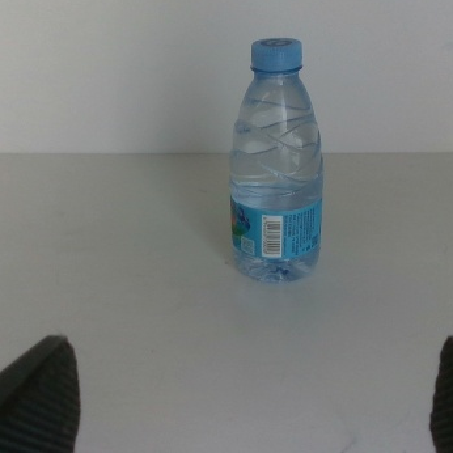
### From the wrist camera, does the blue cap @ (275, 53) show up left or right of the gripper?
right

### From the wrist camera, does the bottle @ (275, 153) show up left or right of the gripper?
right

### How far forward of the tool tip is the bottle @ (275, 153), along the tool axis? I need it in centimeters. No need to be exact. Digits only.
26

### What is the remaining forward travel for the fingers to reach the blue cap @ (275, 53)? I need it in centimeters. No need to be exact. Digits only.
26

